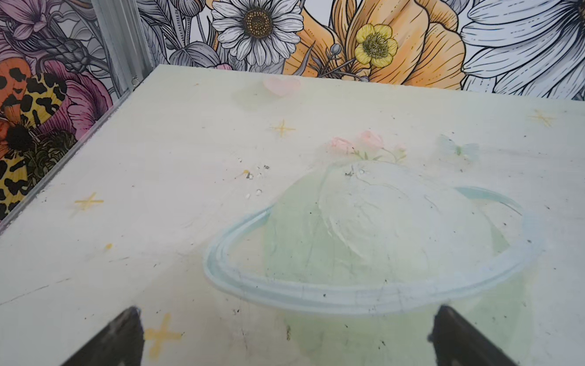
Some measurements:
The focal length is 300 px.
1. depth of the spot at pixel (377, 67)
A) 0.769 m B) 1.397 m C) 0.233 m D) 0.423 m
D
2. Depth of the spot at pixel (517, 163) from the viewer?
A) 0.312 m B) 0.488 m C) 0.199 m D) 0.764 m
A
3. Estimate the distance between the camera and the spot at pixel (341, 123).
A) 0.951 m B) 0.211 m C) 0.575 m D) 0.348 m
D
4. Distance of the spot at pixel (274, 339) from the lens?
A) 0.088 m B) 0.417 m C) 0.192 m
C
